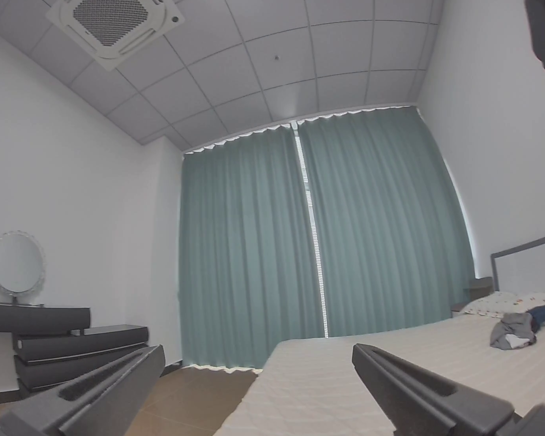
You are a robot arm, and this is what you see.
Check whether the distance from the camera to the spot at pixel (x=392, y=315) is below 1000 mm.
no
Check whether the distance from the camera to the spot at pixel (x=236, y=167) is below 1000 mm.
no
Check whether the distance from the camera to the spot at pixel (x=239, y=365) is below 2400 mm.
yes
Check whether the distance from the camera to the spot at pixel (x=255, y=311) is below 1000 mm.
no
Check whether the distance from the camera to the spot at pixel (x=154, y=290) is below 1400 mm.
no
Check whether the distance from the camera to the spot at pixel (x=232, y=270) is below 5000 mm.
yes
